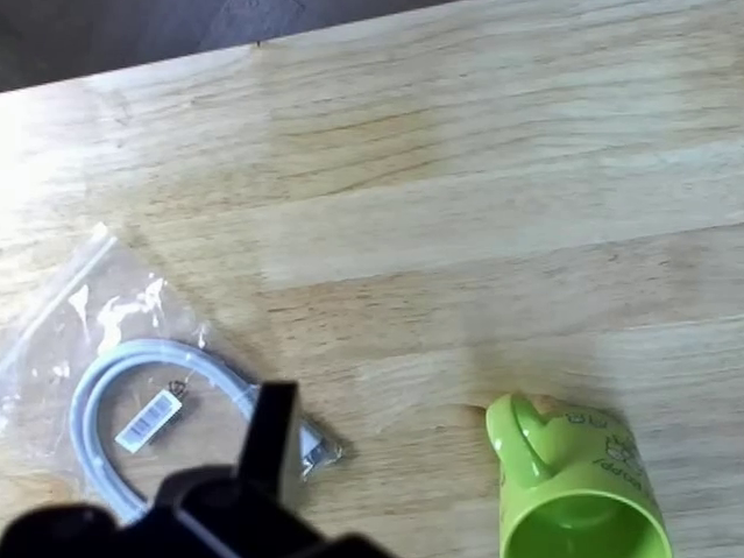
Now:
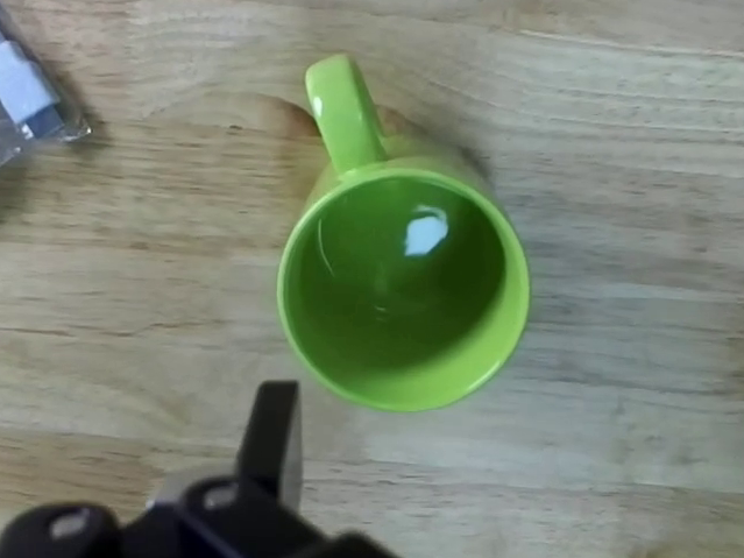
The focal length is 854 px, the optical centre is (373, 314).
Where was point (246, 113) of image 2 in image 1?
[444, 417]
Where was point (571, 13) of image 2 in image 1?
[657, 309]
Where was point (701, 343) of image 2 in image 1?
out of view
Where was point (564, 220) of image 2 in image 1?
[690, 440]
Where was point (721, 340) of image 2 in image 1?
out of view
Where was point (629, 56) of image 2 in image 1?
[709, 327]
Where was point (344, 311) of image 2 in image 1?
[544, 546]
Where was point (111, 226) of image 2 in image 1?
[369, 503]
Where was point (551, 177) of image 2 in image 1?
[672, 414]
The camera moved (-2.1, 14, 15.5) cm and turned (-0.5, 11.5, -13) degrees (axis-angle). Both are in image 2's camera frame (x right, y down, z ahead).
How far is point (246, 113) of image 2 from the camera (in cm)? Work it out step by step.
Match in image 1: (444, 417)
Lens distortion: small
Corrected for the turn = (444, 417) rotated by (0.5, -11.5, 13) degrees = (249, 404)
Disparity in y = 404 - 113 = 291 px
Pixels from centre = 404 - 314 = 90 px
Depth = (focal length × move down - pixels from centre × move ahead) / disparity = (854 × 14 - 90 × 15.5) / 291 = (11956 - 1395) / 291 = 10561 / 291 = 36.3 cm
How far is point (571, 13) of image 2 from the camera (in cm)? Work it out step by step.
Match in image 1: (657, 309)
Lens distortion: small
Corrected for the turn = (657, 309) rotated by (0.5, -11.5, 13) degrees = (473, 344)
Disparity in y = 344 - 13 = 331 px
Pixels from centre = 344 - 314 = 30 px
Depth = (focal length × move down - pixels from centre × move ahead) / disparity = (854 × 14 - 30 × 15.5) / 331 = (11956 - 465) / 331 = 11491 / 331 = 34.7 cm
